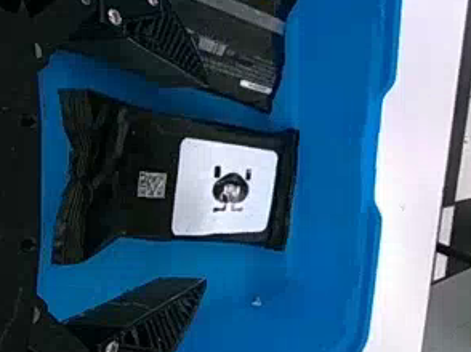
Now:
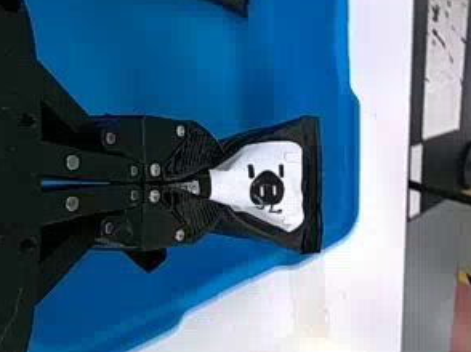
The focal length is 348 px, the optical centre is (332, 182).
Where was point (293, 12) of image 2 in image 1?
[321, 111]
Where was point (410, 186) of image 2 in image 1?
[438, 249]
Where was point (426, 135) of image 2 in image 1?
[460, 197]
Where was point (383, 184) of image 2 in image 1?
[404, 281]
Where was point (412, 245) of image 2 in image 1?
[434, 311]
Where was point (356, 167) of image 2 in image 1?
[371, 287]
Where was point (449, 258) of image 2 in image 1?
out of view
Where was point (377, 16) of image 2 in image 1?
[415, 108]
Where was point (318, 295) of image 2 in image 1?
out of view
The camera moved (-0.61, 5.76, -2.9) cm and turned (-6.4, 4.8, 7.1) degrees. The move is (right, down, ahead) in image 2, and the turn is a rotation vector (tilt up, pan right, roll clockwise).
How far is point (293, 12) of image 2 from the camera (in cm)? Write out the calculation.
Same point in image 1: (321, 111)
Lens distortion: small
With the camera's turn undone = (321, 111) rotated by (6.4, -4.8, -7.1) degrees = (279, 73)
Parallax in y = 73 − 12 = 61 px
Pixels from centre = 73 − 182 = -109 px
Depth = (focal length × move down − pixels from centre × move ahead) ÷ parallax = (348 × 5.76 − (-109) × (-2.9)) ÷ 61 = (2004.48 − 316.1) ÷ 61 = 1688.38 ÷ 61 = 27.7 cm
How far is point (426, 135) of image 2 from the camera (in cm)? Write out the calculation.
Same point in image 1: (460, 197)
Lens distortion: small
With the camera's turn undone = (460, 197) rotated by (6.4, -4.8, -7.1) degrees = (427, 144)
Parallax in y = 144 − 135 = 9 px, too small to triangulate
Estimated depth ≈ 191.5 cm
